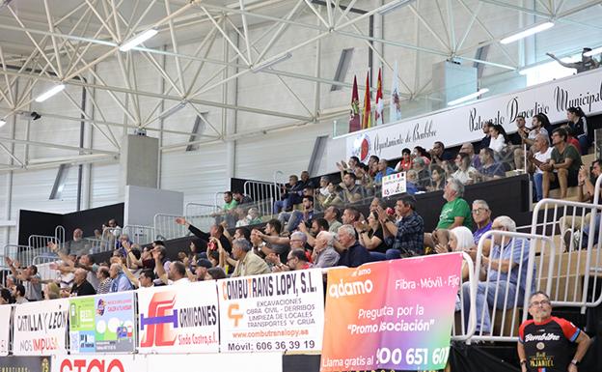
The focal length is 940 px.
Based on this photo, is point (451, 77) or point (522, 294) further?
point (451, 77)

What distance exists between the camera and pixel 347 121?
21656 millimetres

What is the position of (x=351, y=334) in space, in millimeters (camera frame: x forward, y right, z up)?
(7750, 417, -1222)

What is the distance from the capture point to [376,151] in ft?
65.5

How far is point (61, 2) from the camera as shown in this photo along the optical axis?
2842 cm

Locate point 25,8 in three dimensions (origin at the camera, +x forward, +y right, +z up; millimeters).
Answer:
(29016, -8482, 5467)

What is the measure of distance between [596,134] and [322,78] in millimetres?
14153

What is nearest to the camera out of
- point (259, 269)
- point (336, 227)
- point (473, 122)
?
point (259, 269)

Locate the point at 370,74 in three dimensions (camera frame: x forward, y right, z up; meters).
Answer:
(27.89, 2.07, 3.28)

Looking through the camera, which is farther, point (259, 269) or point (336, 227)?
point (336, 227)

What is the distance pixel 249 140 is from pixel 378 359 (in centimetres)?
2414

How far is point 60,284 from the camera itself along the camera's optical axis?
18.2 metres

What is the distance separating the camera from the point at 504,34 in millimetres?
24453

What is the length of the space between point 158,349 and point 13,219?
2589 cm

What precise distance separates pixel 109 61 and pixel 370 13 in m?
16.9

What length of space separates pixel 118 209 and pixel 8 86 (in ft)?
17.8

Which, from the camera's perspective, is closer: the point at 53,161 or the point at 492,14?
the point at 492,14

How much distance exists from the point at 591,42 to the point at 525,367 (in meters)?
17.2

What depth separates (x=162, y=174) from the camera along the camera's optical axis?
3316 cm

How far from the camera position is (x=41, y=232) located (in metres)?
30.8

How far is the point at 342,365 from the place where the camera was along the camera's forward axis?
7785mm

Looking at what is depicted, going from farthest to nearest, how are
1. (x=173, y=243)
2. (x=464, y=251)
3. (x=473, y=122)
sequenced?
(x=173, y=243), (x=473, y=122), (x=464, y=251)

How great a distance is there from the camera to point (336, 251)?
9406 millimetres
